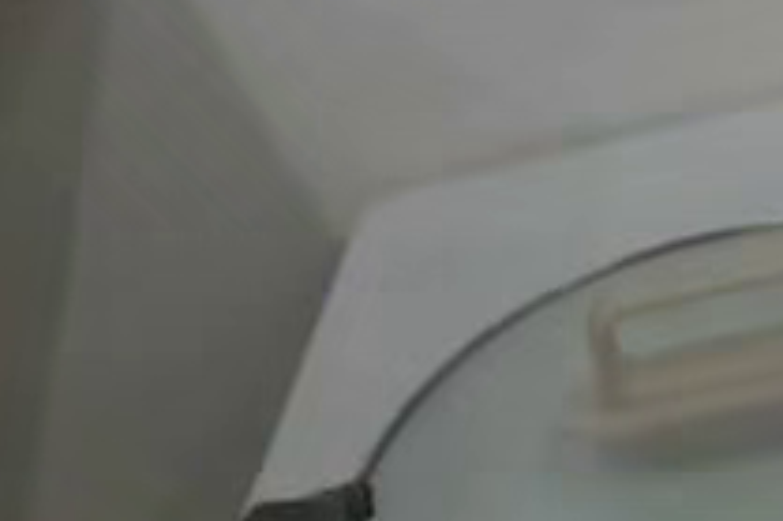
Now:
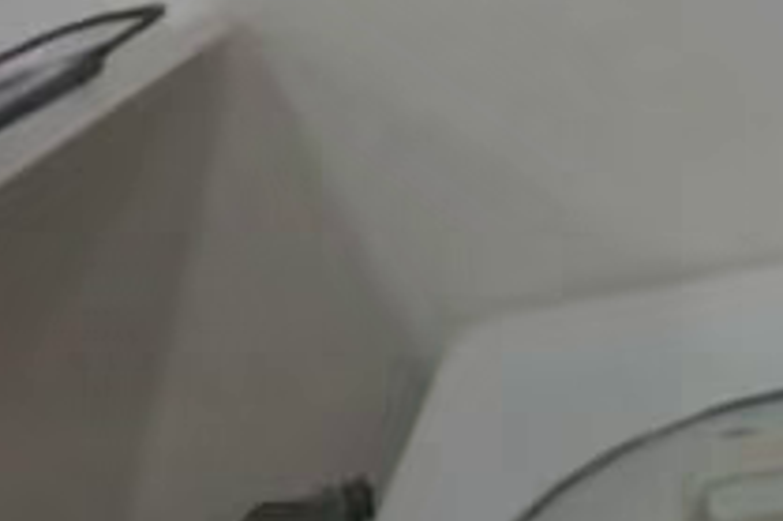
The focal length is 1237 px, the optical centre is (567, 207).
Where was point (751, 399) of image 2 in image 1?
[660, 248]
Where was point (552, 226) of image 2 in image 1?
[457, 96]
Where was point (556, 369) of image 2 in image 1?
[466, 235]
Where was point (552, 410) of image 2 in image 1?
[464, 274]
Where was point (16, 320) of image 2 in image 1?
out of view
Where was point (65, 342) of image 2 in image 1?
out of view
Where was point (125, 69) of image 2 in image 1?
out of view
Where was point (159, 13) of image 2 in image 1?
out of view
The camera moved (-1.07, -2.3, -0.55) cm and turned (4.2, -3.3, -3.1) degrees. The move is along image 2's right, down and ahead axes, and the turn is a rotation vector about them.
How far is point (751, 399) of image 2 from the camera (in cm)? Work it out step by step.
Match in image 1: (660, 248)
Lens distortion: small
Without the rotation = (660, 248) rotated by (-4.2, 3.3, 3.1) degrees = (728, 347)
Disparity in y = 347 − 399 = -52 px
Pixels from centre = 347 − 207 = 140 px
Depth = (focal length × move down − pixels from centre × move ahead) / disparity = (1237 × (-2.3) − 140 × (-0.55)) / (-52) = (-2845.1 − (-77)) / (-52) = -2768.1 / (-52) = 53.2 cm
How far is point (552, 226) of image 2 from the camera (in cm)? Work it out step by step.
Match in image 1: (457, 96)
Lens distortion: small
Without the rotation = (457, 96) rotated by (-4.2, 3.3, 3.1) degrees = (532, 183)
Disparity in y = 183 − 226 = -43 px
Pixels from centre = 183 − 207 = -24 px
Depth = (focal length × move down − pixels from centre × move ahead) / disparity = (1237 × (-2.3) − (-24) × (-0.55)) / (-43) = (-2845.1 − 13.2) / (-43) = -2858.3 / (-43) = 66.5 cm
